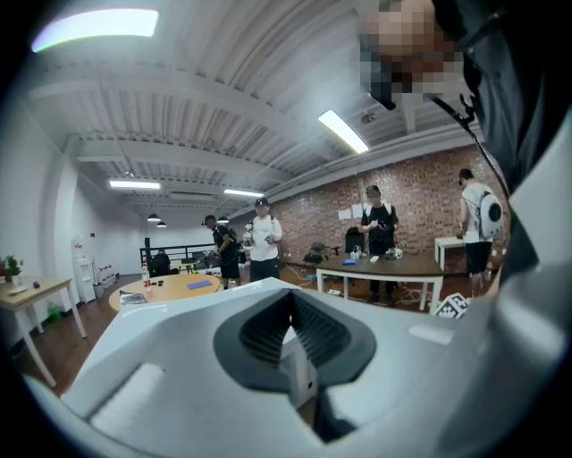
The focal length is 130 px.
### Work out how far the point at 247,131 is from the camera's viewpoint. (Unit: meters)
2.01 m

### Please report the distance between the lens and the point at 350,278. (Unit: meters)
2.45 m

### What's the straight distance from the point at 274,133 over to the point at 189,238 in meters?
4.46 m

### Please compute the straight-line distance between the point at 404,177 and the point at 341,249. (Unit: meters)
2.02 m

### Next: the point at 404,177 or the point at 189,238, which is closer to the camera?
the point at 404,177

